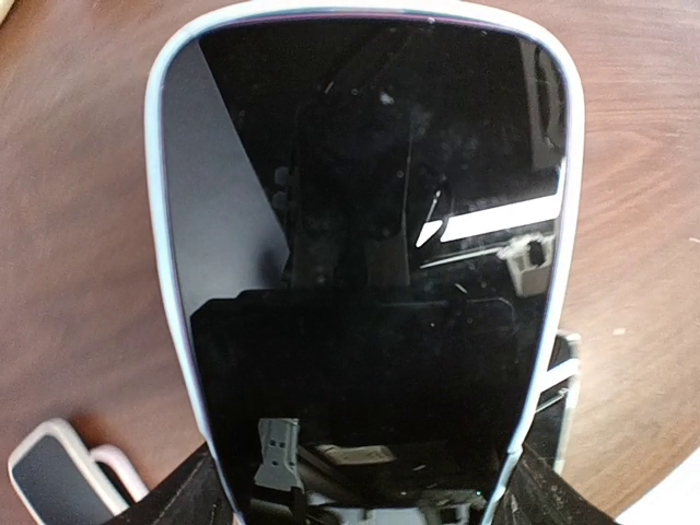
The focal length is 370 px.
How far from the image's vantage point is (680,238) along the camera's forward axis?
0.210 m

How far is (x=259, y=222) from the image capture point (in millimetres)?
61

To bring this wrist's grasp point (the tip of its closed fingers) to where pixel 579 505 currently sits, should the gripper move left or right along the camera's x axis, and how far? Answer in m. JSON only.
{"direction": "right", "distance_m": 0.040}

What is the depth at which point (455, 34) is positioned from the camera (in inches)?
1.94

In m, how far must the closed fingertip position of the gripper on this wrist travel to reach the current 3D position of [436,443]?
0.027

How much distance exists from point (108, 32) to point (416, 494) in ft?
1.025

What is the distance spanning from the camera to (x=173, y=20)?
0.184 metres

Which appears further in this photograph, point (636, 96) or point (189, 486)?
point (636, 96)

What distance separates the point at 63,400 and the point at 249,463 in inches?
7.09

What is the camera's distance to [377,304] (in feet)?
0.218

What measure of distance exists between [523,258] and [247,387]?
0.060 meters

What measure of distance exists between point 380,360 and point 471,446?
33 mm

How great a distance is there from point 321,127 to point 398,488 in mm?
85

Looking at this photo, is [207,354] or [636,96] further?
[636,96]

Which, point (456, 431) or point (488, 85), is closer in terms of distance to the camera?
point (488, 85)

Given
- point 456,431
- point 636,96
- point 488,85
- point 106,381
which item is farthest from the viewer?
point 636,96

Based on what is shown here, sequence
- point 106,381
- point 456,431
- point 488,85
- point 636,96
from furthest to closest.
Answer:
point 636,96 → point 106,381 → point 456,431 → point 488,85

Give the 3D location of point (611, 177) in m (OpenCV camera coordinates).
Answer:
(0.172, -0.066, 0.205)

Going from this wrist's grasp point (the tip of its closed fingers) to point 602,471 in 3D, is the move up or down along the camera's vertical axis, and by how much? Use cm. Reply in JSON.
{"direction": "down", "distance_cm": 8.6}

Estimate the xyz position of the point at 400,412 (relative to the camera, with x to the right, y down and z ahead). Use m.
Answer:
(0.009, 0.030, 0.075)

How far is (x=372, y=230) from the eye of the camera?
0.062 meters

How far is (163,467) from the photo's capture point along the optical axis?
17.0 cm

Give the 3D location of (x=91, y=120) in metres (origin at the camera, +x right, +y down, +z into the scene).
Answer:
(-0.169, -0.097, 0.176)

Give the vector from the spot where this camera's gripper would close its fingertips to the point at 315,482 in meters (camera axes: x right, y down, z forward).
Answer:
(-0.012, -0.001, -0.011)

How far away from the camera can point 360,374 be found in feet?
0.236

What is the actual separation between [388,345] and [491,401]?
0.086 feet

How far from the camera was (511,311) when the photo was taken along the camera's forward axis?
2.57 inches
